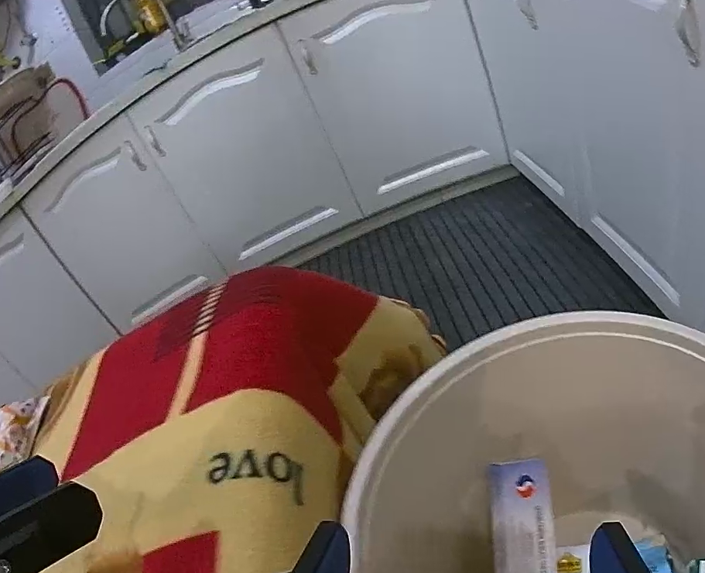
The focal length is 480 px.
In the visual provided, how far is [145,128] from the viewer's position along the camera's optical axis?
1.198 m

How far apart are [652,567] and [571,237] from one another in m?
0.887

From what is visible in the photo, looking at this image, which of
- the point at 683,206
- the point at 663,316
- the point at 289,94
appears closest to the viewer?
the point at 683,206

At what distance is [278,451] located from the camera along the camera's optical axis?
0.226 metres

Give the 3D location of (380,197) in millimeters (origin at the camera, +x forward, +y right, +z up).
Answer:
(1400, 73, 265)

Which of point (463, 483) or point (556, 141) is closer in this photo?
point (463, 483)

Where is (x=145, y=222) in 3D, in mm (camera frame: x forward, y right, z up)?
(1347, -627, 222)

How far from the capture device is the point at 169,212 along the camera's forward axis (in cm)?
134.6

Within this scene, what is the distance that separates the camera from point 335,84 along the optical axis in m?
1.206

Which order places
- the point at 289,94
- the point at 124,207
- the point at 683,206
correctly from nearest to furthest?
the point at 683,206
the point at 289,94
the point at 124,207

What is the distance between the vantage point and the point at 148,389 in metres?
0.311

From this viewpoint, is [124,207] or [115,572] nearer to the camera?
[115,572]

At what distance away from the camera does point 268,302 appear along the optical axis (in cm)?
32.6

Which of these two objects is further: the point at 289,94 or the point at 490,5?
the point at 289,94

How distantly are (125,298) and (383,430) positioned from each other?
1.436 m

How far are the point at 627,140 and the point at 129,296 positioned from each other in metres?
1.433

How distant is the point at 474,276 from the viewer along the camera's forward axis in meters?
1.086

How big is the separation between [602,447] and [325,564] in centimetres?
30.7

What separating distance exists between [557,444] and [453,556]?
0.394 ft

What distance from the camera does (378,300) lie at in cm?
46.0

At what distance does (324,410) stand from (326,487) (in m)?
0.059

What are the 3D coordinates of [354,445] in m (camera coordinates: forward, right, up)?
(0.310, 0.000, -0.106)

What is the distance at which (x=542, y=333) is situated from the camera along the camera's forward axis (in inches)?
11.21
